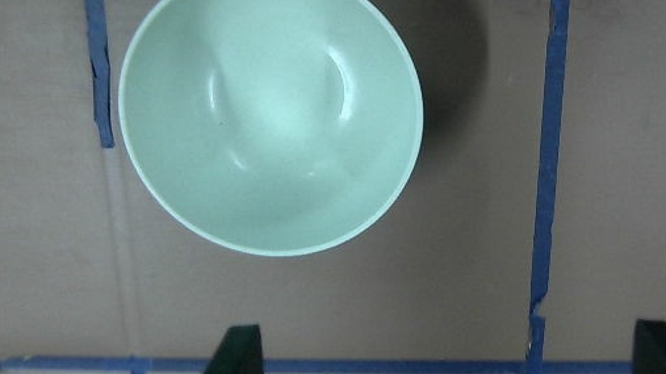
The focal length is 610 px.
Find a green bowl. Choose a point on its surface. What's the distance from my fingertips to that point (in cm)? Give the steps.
Where the fingertips would meet: at (444, 337), depth ≈ 16.0 cm
Green bowl: at (272, 101), depth ≈ 31.7 cm
Forward = object depth − fingertip depth = 31.7 − 16.0 = 15.7 cm
Right of the fingertips ≈ -7.8 cm
Down from the fingertips ≈ -6.6 cm
Total distance = √(forward² + right² + down²) = √(15.7² + (-7.8)² + (-6.6)²) = 18.7 cm
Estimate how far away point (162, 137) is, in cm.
28.9
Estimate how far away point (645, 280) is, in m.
0.344
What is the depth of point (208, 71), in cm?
30.7
